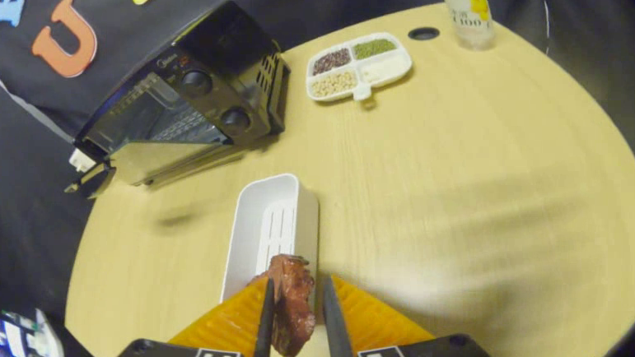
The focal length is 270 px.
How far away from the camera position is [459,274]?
0.158m

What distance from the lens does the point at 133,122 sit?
444 millimetres

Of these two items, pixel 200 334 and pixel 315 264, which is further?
pixel 315 264

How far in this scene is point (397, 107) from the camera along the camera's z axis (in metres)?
0.296

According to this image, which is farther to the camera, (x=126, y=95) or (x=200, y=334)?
(x=126, y=95)

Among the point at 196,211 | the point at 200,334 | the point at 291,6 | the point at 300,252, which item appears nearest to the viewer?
the point at 200,334

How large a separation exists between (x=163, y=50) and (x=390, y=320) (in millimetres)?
314

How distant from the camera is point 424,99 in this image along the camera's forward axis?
284 millimetres

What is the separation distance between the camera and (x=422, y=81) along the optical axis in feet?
0.997

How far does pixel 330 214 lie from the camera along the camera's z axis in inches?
9.62

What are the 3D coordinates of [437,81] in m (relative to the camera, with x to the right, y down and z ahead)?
(0.157, -0.142, 0.294)

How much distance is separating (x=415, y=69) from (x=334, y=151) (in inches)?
7.36

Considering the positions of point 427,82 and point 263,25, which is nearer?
point 427,82

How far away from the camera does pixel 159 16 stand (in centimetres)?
48.1

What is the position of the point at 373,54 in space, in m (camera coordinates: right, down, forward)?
(0.087, -0.213, 0.352)

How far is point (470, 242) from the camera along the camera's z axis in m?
0.169

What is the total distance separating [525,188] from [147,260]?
1.576 ft

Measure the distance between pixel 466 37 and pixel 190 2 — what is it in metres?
0.631

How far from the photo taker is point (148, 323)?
24.5 centimetres

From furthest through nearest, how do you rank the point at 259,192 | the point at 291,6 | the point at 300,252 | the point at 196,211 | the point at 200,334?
the point at 291,6 > the point at 196,211 > the point at 259,192 > the point at 300,252 > the point at 200,334

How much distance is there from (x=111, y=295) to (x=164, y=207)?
0.227 metres

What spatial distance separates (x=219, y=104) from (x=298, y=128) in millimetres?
116

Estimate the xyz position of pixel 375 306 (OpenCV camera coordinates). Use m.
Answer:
(0.028, 0.069, 0.109)
